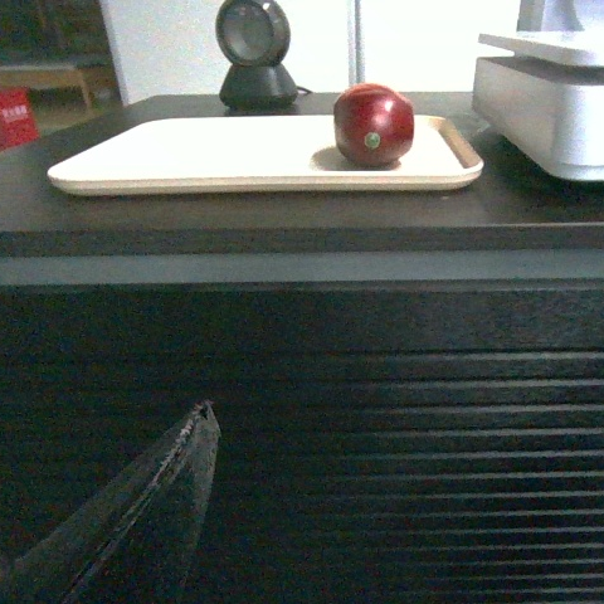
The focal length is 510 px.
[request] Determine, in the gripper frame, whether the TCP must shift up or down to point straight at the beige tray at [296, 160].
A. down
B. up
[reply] A. down
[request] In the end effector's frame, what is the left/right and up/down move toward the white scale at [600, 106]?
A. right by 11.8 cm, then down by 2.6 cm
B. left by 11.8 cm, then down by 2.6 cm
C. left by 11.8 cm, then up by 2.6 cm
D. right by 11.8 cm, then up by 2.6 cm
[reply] D. right by 11.8 cm, then up by 2.6 cm
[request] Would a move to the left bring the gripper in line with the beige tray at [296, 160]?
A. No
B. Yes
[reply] B. Yes
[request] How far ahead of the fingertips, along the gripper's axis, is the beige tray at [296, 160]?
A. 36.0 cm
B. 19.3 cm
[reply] A. 36.0 cm
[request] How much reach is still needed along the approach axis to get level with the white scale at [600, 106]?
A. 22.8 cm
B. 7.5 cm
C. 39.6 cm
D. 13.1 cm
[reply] A. 22.8 cm
